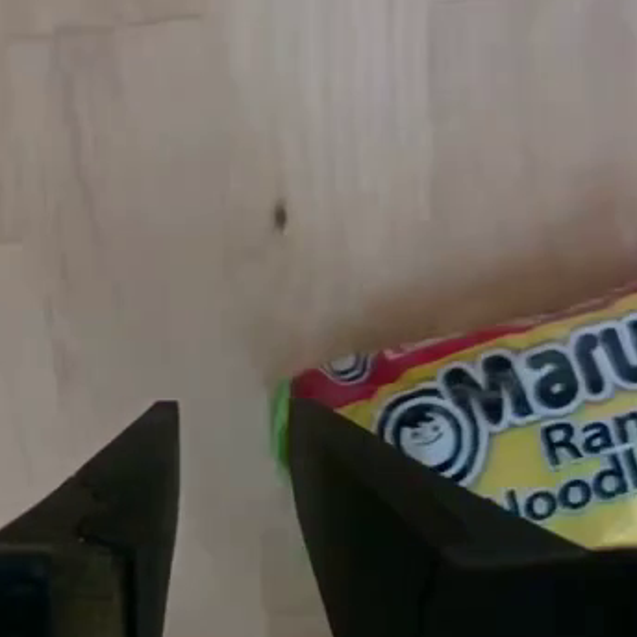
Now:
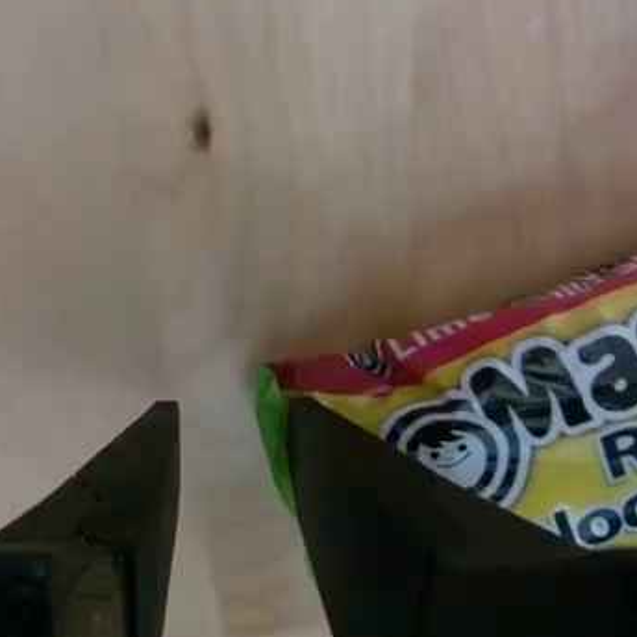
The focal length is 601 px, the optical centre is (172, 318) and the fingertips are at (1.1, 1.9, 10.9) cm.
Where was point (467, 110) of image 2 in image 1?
[470, 209]
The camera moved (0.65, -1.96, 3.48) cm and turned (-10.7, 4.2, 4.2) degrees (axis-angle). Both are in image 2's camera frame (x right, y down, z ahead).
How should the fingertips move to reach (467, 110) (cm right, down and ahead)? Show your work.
Match in image 1: (470, 209)
Lens distortion: small
With the camera's turn undone = (470, 209) rotated by (10.7, -4.2, -4.2) degrees = (419, 72)
Parallax in x = 419 - 467 = -48 px
Pixels from centre = 419 - 172 = 247 px
Depth = (focal length * move right - pixels from centre * move ahead) / parallax = (601 * 0.65 - 247 * 3.48) / (-48) = (390.65 - 859.56) / (-48) = -468.91 / (-48) = 9.8 cm
Right of the camera = (x - centre x) * depth / focal length = (467 - 172) * 9.8 / 601 = 4.8 cm
Down from the camera = (y - centre y) * depth / focal length = (110 - 318) * 9.8 / 601 = -3.4 cm
From the fingertips = (right, down, depth) - fingertips = (4.8, -3.4, 9.8) - (1.1, 1.9, 10.9) = (3.7, -5.3, -1.1) cm
If I closed now, would that point be between the fingertips? no
